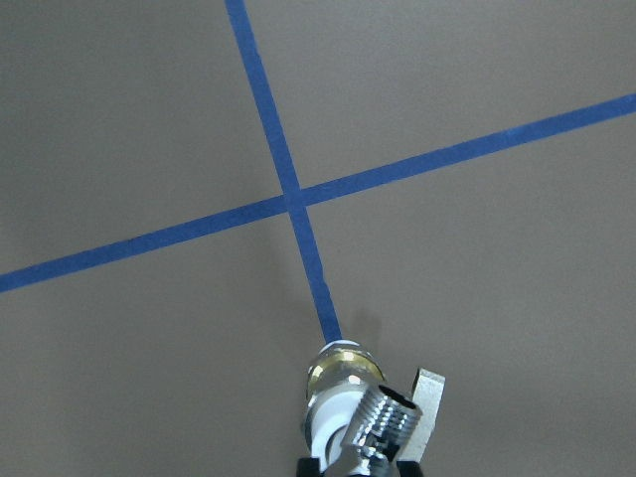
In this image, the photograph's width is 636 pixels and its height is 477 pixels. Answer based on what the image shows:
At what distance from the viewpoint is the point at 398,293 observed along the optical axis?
26.1 cm

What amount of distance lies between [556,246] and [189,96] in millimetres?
223

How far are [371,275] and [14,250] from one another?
0.677 feet

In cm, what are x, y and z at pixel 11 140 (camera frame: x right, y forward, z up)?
(-17.5, 26.1, 5.5)

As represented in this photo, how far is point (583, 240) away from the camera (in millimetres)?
256

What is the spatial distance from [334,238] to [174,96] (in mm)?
120

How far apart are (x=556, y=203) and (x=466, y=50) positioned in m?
0.099

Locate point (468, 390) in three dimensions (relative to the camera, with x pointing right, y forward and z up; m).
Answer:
(0.086, 0.263, -0.088)

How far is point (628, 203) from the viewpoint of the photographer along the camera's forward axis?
255 mm

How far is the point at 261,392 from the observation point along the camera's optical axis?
26.6cm

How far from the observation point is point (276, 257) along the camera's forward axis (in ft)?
0.857

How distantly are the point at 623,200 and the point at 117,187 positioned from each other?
284mm

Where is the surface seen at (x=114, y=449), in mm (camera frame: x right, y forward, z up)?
(-120, 270, -126)

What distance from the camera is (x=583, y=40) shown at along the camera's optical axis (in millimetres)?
250

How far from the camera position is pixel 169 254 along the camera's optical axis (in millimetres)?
263

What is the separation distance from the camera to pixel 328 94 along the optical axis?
255 millimetres

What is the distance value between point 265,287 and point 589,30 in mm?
229

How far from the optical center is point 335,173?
25.8 centimetres
